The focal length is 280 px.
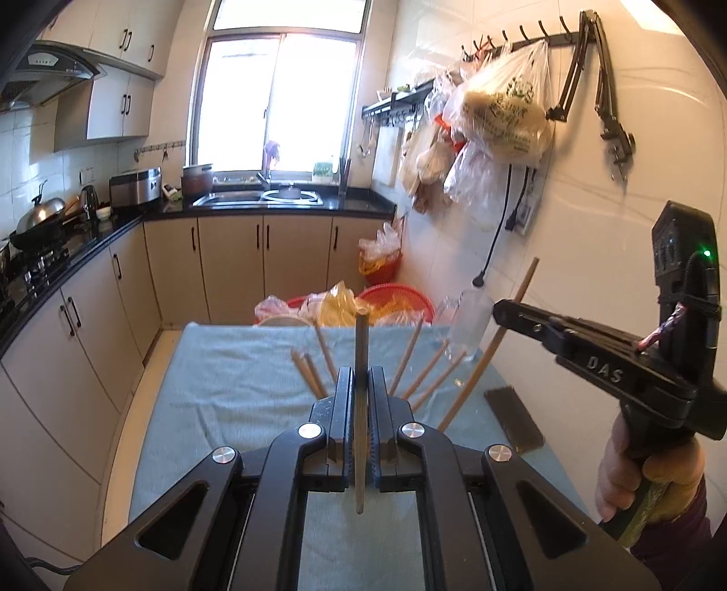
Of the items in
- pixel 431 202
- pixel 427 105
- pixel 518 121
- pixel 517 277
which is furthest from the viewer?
pixel 431 202

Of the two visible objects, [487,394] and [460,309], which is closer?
[487,394]

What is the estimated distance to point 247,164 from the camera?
169.7cm

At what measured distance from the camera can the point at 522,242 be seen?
63.3cm

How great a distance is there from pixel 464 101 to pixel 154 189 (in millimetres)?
1565

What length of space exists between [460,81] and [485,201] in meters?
0.41

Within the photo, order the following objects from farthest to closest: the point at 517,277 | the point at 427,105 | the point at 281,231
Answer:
1. the point at 281,231
2. the point at 427,105
3. the point at 517,277

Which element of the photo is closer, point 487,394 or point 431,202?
point 487,394

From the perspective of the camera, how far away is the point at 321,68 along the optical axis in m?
1.43

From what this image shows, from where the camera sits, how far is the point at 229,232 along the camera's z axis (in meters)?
1.32

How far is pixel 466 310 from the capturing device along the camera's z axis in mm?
554

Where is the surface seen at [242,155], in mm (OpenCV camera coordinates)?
(-843, -1047, 1653)

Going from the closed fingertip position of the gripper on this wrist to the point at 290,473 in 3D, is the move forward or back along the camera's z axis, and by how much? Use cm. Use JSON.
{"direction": "back", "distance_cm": 7.0}

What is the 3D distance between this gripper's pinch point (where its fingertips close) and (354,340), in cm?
48.8

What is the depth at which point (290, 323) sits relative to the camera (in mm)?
952

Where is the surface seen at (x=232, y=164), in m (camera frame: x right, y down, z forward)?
(-0.916, -0.989, 1.667)

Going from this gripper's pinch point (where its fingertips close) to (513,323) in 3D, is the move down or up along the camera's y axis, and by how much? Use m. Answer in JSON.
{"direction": "up", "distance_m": 0.021}

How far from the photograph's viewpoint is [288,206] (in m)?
1.37

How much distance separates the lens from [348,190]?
72.63 inches

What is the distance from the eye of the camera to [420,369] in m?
0.57

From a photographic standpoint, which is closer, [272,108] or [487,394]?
[487,394]

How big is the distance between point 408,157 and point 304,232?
2.155ft

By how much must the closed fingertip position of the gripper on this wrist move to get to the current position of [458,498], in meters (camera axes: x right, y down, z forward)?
(0.023, 0.011, -0.080)

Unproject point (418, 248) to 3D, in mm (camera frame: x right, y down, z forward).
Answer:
(258, -244, 1225)

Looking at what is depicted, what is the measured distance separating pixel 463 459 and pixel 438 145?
1.04 metres

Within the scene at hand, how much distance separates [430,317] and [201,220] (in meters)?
1.21

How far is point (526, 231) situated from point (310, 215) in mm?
1074
